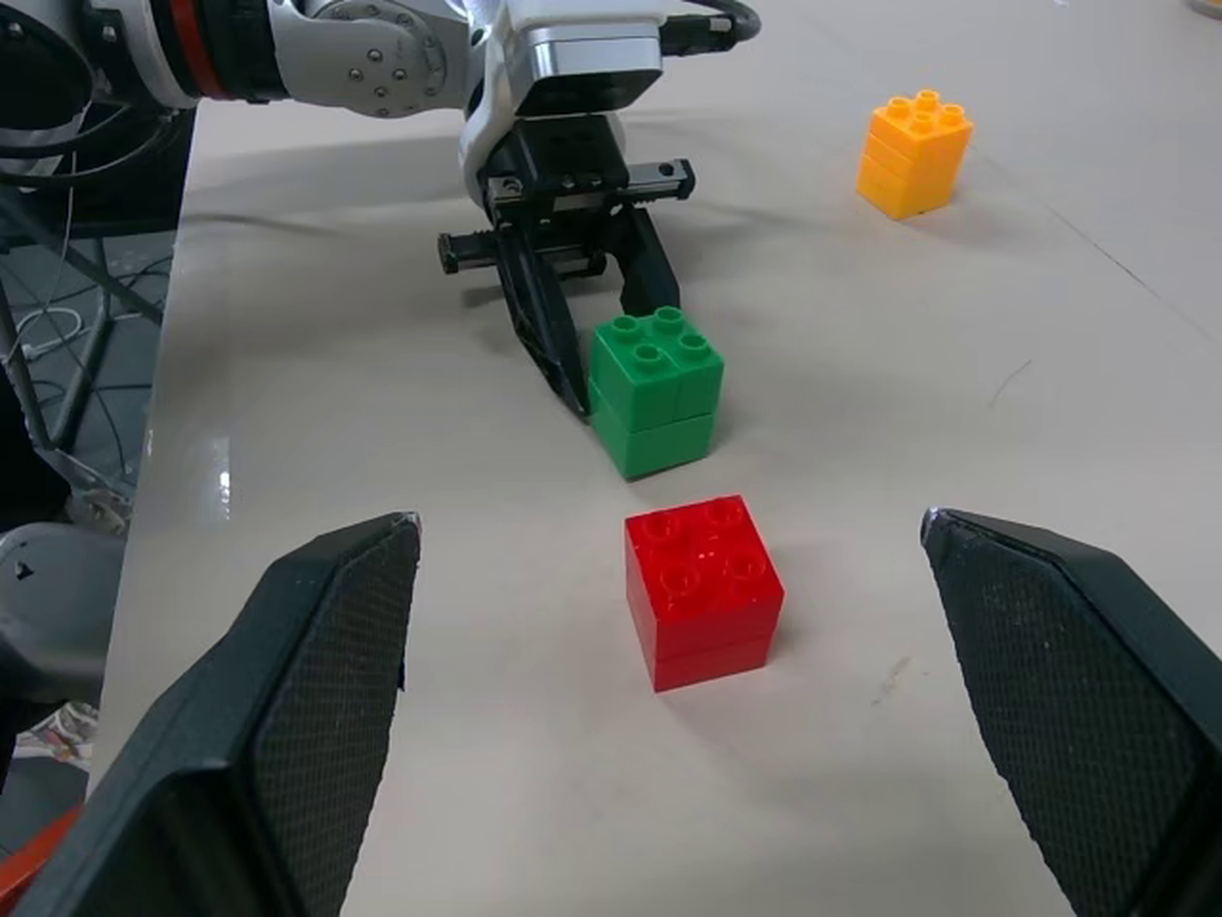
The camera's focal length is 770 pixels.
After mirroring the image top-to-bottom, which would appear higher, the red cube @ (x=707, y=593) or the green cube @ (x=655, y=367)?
the red cube
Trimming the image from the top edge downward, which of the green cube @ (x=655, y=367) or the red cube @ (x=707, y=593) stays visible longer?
the red cube
